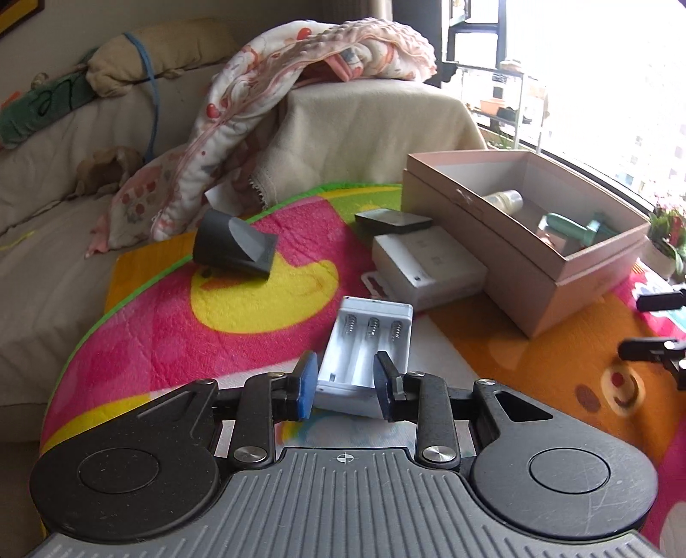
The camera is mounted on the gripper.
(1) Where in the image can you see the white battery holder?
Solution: x=365, y=352
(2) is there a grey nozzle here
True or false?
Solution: true
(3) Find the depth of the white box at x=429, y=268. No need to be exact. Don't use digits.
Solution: nine inches
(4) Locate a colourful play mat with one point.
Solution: x=257, y=309
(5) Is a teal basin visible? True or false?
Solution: false
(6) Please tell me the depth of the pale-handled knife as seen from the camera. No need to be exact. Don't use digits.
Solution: not visible
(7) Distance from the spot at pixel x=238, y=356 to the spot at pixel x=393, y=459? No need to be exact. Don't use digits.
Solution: six inches
